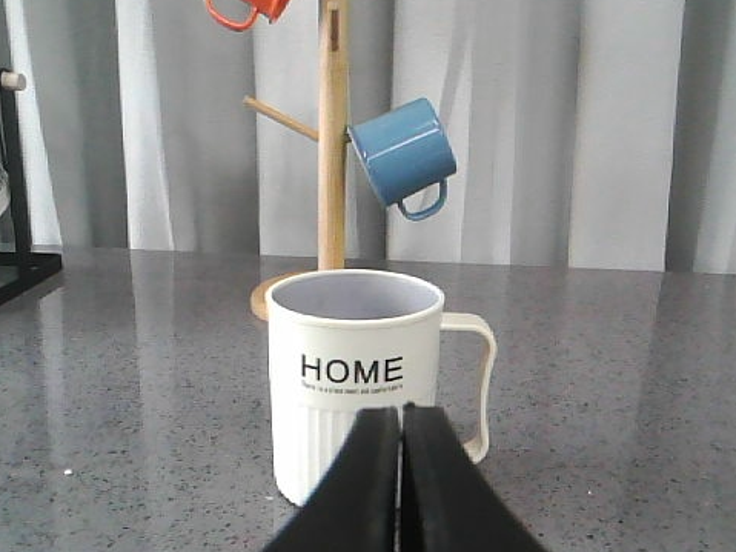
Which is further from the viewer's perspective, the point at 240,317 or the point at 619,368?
the point at 240,317

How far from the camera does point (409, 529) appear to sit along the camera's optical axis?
3.74 inches

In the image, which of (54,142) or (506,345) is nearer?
(506,345)

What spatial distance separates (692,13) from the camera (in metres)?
0.673

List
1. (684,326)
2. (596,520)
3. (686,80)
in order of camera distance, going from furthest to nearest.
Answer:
(686,80) → (684,326) → (596,520)

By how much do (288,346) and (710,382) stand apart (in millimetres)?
308

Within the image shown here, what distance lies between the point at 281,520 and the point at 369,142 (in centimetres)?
30.9

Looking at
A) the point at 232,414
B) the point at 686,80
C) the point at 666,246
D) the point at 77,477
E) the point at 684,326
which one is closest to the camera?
the point at 77,477

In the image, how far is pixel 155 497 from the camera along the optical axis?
359 mm

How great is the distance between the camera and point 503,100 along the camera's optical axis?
710mm

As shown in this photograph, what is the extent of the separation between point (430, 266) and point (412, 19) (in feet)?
0.765

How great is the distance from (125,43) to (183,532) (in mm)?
550

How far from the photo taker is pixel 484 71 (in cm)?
69.8

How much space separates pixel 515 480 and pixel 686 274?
17.11 inches

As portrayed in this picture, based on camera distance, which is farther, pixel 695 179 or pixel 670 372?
pixel 695 179

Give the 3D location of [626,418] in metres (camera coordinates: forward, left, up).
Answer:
(0.435, -0.151, -0.084)

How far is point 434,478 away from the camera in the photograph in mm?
89

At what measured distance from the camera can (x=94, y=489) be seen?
36.4 centimetres

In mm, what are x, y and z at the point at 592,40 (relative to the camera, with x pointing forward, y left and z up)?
(681, -205, 214)

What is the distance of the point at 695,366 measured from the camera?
1.666ft

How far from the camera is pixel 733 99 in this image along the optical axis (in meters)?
0.684

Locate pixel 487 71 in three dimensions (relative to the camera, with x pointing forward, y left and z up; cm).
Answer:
(69.8, -11.2, 19.0)

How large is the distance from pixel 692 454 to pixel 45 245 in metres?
0.665
